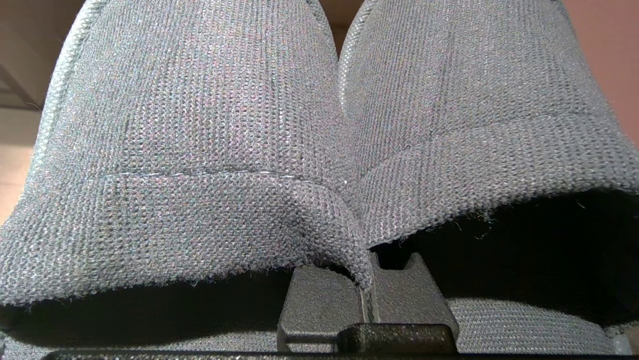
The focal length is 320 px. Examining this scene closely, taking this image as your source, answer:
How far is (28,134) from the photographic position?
87.4 cm
